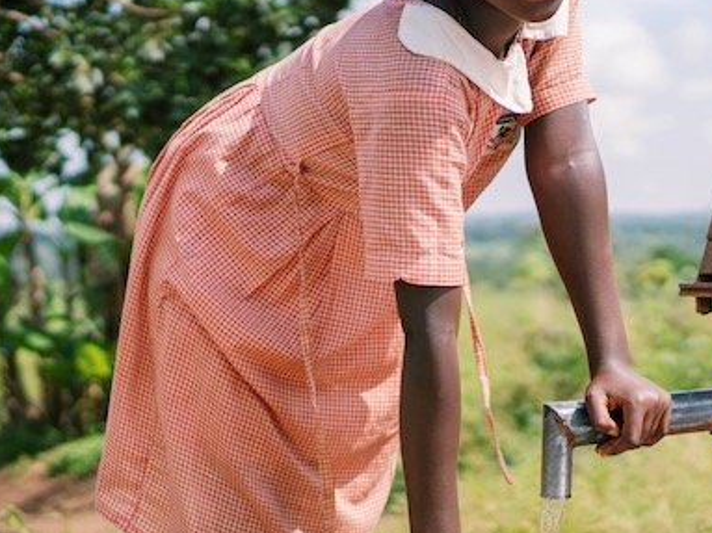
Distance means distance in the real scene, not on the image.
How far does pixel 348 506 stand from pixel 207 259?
1.36 ft

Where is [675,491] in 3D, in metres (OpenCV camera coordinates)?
(1.06, 0.75, 4.57)

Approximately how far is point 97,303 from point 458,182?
19.4 feet

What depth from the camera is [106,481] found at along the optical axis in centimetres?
223

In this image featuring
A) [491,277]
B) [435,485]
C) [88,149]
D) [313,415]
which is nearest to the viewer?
[435,485]

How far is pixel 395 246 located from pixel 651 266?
26.2 feet

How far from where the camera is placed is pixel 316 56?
6.37 feet

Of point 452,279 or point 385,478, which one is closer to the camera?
point 452,279

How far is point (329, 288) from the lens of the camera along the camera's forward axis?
202 cm

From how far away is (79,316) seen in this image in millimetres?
8057

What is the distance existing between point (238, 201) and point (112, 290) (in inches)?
214

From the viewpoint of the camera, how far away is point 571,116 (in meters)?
1.98

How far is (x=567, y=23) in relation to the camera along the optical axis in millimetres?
1990

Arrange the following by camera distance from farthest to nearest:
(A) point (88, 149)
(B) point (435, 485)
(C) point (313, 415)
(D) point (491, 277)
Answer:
(D) point (491, 277), (A) point (88, 149), (C) point (313, 415), (B) point (435, 485)

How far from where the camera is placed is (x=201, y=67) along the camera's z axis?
552 centimetres

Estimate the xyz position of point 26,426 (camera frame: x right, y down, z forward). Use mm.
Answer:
(-1761, 859, 7794)

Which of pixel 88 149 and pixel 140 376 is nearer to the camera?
pixel 140 376

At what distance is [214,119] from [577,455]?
3.83 meters

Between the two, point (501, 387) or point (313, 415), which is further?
point (501, 387)

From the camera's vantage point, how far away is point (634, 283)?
363 inches

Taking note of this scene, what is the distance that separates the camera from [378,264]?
171cm

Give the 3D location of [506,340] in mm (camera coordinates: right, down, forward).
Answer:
(865, 429, 8028)

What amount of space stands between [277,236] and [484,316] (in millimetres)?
6866
